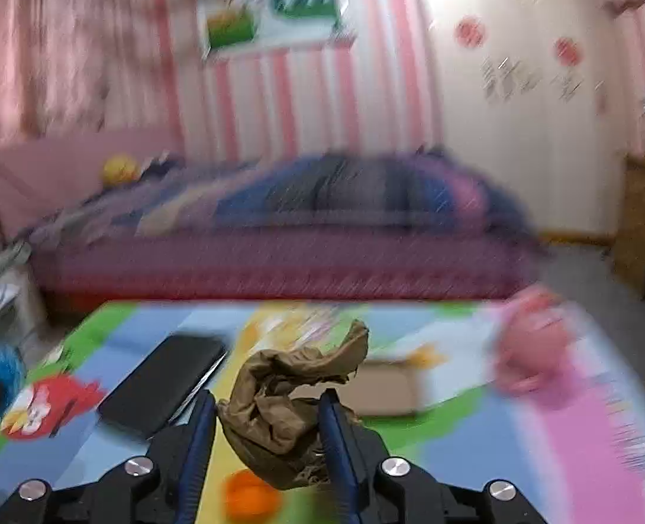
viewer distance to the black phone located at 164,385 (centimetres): 31
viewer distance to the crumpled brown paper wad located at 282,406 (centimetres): 12
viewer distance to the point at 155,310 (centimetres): 49
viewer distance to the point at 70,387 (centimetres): 32
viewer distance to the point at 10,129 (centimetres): 138
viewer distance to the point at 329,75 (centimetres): 276
